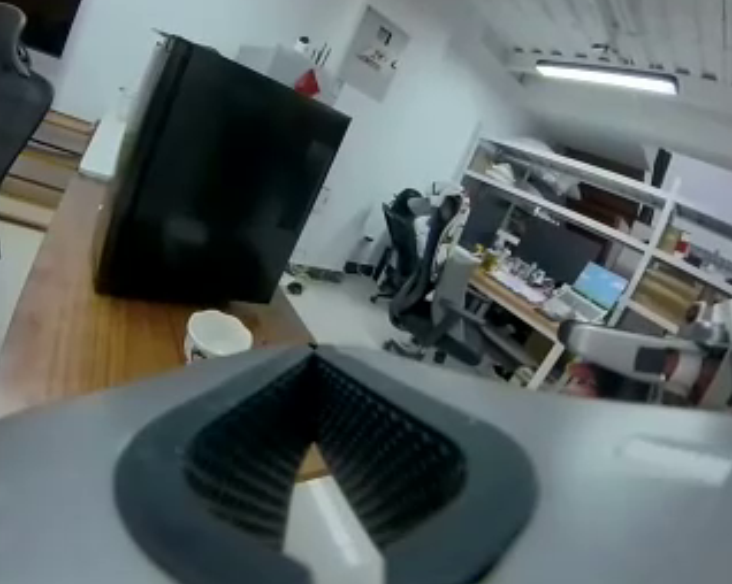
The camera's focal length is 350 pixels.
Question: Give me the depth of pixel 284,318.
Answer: 83.2 centimetres

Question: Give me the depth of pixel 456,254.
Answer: 191.9 centimetres

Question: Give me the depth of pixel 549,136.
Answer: 435.8 centimetres

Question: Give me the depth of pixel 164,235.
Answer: 54.8 centimetres

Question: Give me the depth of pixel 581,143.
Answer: 415.8 centimetres

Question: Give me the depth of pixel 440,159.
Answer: 316.4 centimetres

